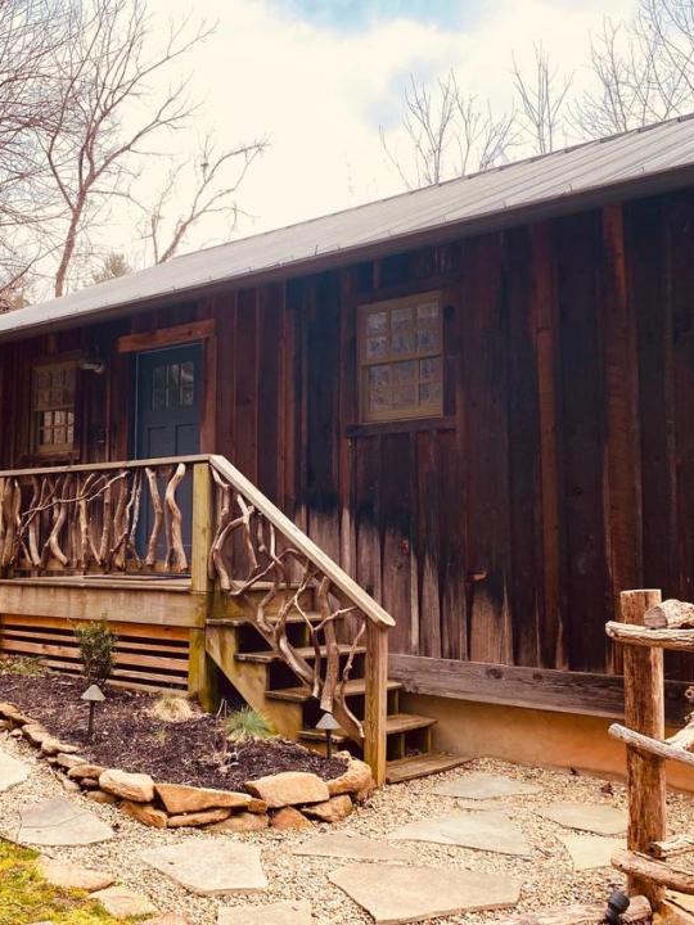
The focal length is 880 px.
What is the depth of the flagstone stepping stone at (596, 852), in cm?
342.8
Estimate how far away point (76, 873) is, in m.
2.953
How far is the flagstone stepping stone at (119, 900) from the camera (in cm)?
277.9
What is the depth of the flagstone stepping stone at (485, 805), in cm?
408.2
